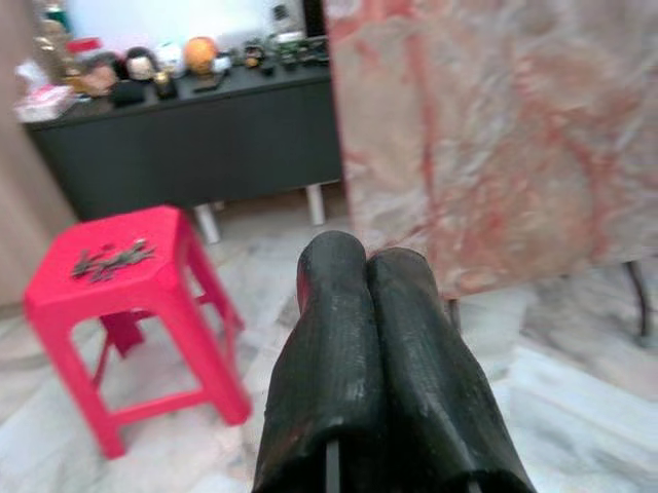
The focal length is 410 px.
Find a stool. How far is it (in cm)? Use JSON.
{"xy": [142, 290], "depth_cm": 71.2}
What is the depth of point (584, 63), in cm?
64.7
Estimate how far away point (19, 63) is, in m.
1.152
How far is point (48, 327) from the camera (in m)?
0.714
